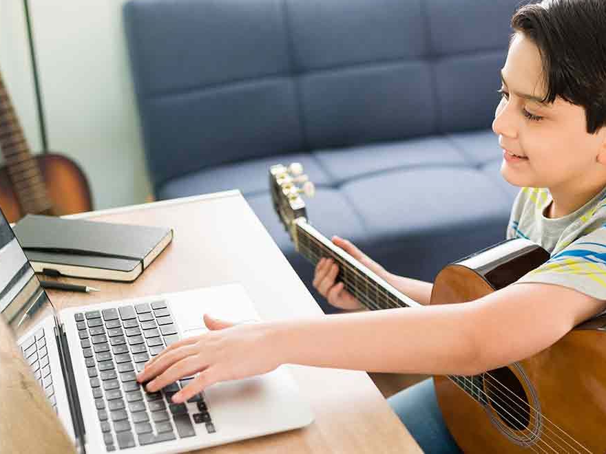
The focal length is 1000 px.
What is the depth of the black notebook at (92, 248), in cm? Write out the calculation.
Edges: (12, 228), (169, 244)
True size ≈ 21.6 cm
Apparent size = √((169 - 12)² + (244 - 228)²) = 158 px
Distance = focal length × true size / apparent size = 1000 × 21.6 / 158 = 136.7 cm
